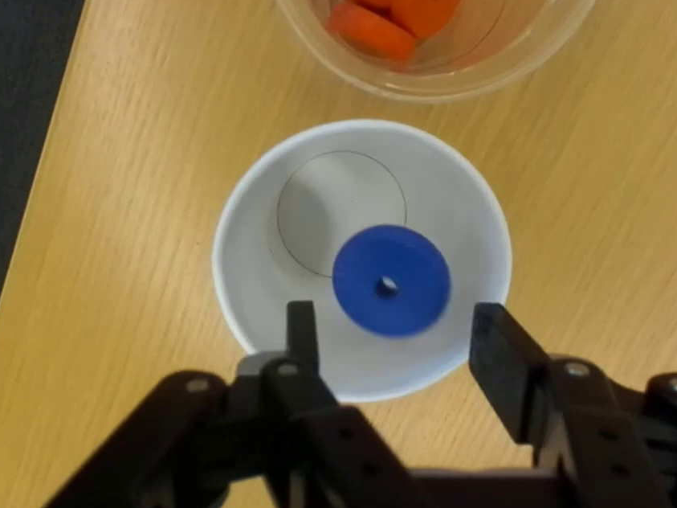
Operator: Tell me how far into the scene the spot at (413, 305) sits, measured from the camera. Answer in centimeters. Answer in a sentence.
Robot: From where the picture was taken, the spot at (413, 305) is about 16.1 centimeters away.
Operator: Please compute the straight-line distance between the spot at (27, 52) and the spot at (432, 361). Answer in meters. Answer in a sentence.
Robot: The straight-line distance between the spot at (27, 52) and the spot at (432, 361) is 1.321 meters.
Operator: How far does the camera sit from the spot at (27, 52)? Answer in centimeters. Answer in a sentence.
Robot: From the viewpoint of this photo, the spot at (27, 52) is 121.3 centimeters away.
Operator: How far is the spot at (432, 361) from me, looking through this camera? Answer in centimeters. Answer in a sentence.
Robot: From the viewpoint of this photo, the spot at (432, 361) is 19.0 centimeters away.
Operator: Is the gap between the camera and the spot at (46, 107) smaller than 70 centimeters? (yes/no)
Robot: No
